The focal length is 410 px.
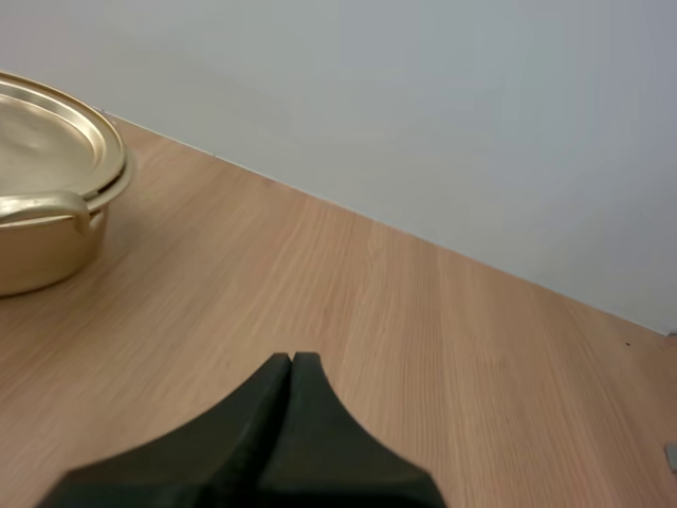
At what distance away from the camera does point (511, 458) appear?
0.934ft

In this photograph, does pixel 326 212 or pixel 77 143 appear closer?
pixel 77 143

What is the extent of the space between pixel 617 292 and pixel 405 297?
29.5 centimetres

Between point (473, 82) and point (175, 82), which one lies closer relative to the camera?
point (473, 82)

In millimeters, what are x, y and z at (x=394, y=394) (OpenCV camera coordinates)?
(38, 98, 295)

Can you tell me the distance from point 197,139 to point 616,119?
0.44 m

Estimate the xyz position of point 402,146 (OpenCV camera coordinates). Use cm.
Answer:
(6.6, -12.1, 44.3)

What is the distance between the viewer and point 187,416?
23.0cm

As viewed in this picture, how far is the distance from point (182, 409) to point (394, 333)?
0.584 feet

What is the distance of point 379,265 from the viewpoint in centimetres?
42.1

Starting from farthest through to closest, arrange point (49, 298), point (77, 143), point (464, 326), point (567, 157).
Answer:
point (567, 157), point (464, 326), point (77, 143), point (49, 298)

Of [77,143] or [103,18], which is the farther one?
[103,18]

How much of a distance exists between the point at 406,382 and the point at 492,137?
26.8cm

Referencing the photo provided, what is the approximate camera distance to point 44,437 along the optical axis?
0.647 feet

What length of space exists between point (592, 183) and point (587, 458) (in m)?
0.27

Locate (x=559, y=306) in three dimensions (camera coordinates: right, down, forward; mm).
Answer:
(259, 57, 484)

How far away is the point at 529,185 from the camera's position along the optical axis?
1.451 ft

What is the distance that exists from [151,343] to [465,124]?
35.2 cm

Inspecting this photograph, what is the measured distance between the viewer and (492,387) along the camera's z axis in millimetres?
334

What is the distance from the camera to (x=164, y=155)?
44.5 cm

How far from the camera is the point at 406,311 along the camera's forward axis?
1.233 ft

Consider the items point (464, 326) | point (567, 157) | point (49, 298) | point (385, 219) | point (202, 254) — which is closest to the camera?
point (49, 298)

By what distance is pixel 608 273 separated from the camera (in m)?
0.48
